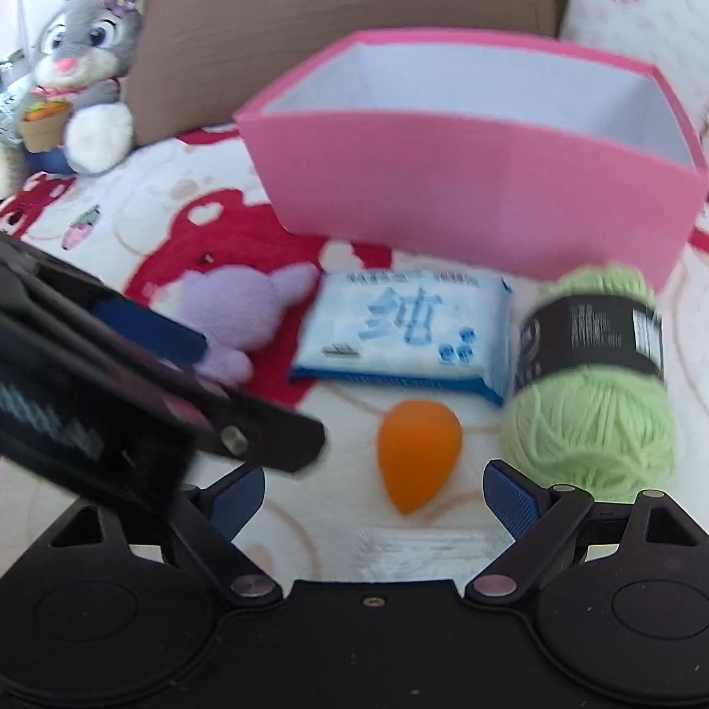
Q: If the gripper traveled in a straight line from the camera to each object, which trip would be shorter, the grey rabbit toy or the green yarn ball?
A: the green yarn ball
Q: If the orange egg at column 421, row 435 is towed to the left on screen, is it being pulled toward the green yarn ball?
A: no
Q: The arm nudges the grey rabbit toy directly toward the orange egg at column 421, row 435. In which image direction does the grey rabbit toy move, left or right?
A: right
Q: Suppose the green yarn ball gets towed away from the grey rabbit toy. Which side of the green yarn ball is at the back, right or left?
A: left
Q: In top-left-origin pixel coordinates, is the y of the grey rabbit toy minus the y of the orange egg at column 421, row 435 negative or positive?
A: negative
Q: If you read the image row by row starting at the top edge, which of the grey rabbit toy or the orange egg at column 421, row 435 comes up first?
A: the grey rabbit toy
